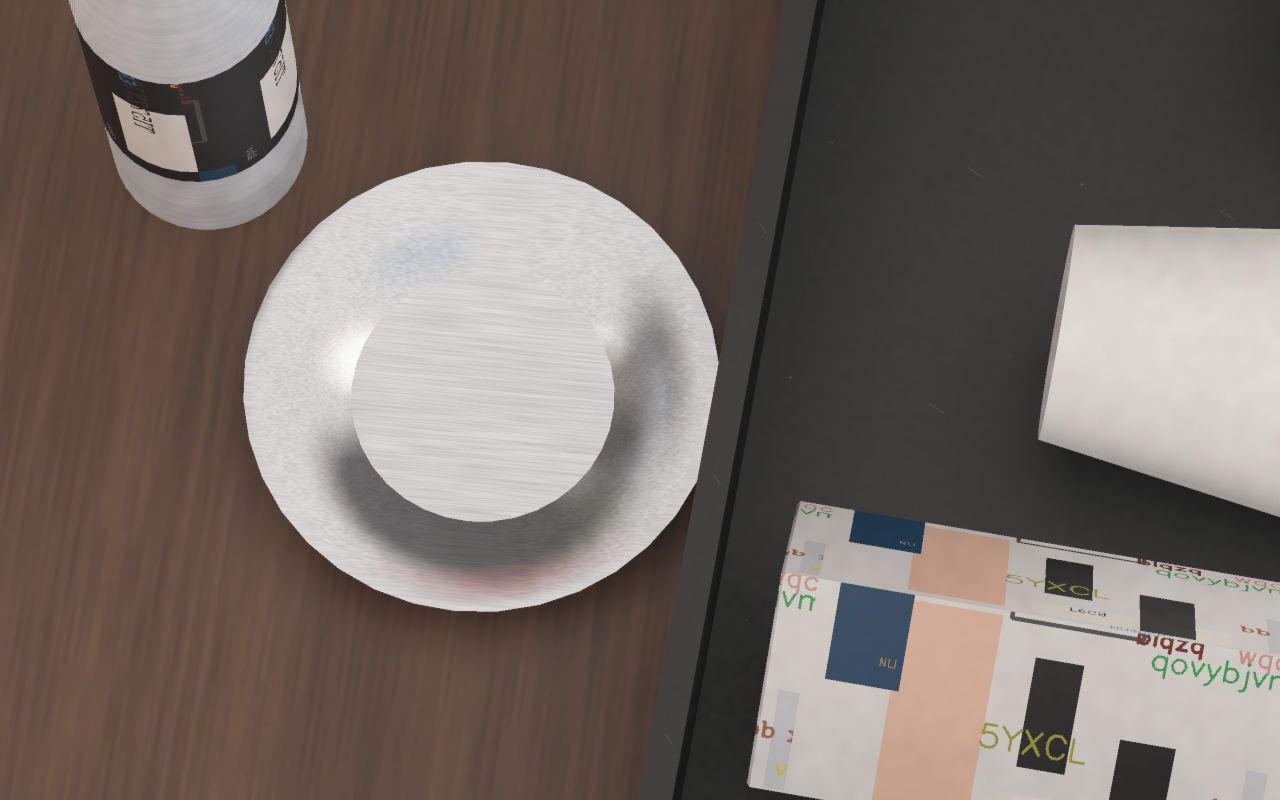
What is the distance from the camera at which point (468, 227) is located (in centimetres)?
141.3

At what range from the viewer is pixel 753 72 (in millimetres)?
1441

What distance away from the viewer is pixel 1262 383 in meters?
1.319

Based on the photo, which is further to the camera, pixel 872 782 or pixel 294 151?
pixel 294 151

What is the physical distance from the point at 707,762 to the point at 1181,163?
23.9 centimetres

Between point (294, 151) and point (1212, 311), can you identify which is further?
point (294, 151)

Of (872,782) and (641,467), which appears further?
(641,467)

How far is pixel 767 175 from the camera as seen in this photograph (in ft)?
4.426

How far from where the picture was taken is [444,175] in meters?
1.413

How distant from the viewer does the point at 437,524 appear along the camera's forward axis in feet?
4.551

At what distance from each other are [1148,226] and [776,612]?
6.64 inches

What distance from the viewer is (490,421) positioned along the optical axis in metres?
1.400

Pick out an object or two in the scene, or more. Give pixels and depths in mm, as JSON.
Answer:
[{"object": "plate", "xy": [480, 386], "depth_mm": 1403}]

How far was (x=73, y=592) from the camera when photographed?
138.6 cm

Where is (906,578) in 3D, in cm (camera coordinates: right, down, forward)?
(7.4, 5.0, 130.0)

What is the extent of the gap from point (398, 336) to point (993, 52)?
20.5 cm

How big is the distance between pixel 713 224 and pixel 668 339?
0.150 feet

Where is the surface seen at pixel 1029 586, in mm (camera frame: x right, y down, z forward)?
(109, 52, 1309)
